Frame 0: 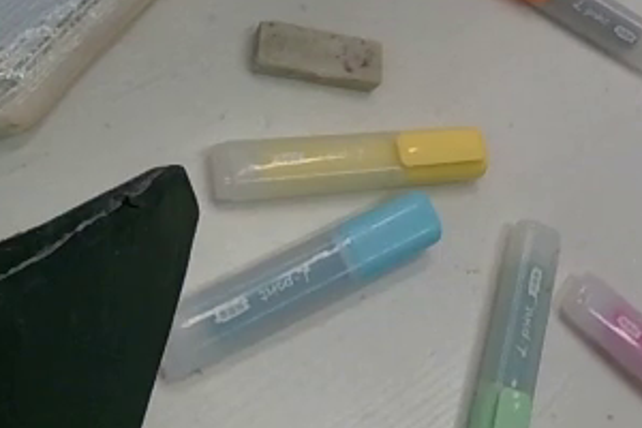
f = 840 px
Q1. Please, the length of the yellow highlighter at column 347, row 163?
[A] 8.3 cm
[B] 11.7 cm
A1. B

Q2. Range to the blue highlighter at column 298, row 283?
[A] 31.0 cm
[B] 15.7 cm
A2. A

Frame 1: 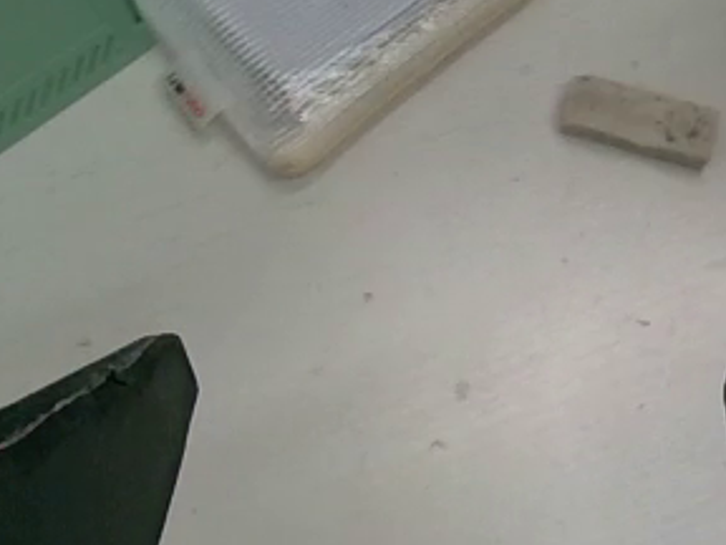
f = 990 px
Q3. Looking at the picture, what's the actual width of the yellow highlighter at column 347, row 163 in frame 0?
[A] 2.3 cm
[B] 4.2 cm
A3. A

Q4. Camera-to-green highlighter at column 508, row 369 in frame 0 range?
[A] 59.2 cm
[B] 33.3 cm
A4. B

